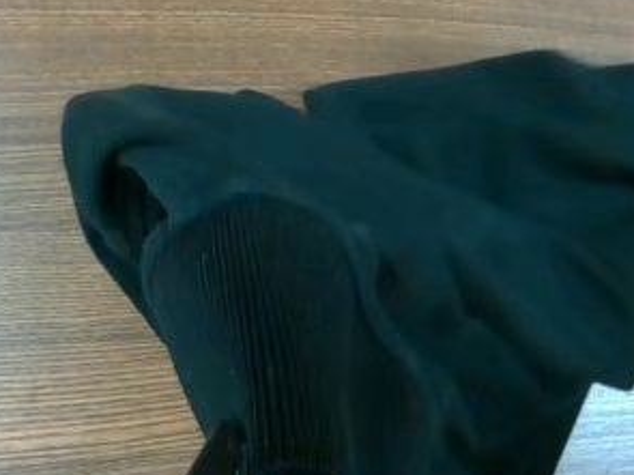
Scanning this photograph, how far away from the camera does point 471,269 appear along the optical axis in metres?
0.36

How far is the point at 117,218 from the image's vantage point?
308 millimetres

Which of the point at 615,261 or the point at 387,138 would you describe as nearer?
the point at 387,138

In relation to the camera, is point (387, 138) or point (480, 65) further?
point (480, 65)

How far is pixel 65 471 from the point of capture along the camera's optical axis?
0.30m

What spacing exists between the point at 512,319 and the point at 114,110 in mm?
222

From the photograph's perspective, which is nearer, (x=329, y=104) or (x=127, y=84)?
(x=127, y=84)

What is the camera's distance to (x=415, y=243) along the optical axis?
1.145ft

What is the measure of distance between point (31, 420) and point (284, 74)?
20.6 cm

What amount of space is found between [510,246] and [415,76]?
104mm

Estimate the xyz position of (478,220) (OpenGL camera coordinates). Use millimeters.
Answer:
(82, 9, -367)

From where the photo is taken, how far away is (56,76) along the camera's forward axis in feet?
1.05

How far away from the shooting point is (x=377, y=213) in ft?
1.13

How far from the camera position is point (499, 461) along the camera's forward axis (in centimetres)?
36.0

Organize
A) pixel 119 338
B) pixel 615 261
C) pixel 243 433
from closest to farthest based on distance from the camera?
pixel 243 433
pixel 119 338
pixel 615 261

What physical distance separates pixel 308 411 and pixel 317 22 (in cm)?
31.2

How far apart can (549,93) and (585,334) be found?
132mm

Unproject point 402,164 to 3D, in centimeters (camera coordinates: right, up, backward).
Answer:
(4.3, 3.8, -36.2)

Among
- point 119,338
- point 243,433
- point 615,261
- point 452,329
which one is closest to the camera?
point 243,433

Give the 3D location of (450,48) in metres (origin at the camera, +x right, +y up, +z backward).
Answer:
(0.074, 0.107, -0.394)

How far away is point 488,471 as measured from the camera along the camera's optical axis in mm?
358

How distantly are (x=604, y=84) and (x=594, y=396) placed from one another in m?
0.18

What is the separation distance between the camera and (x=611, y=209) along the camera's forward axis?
0.39 metres
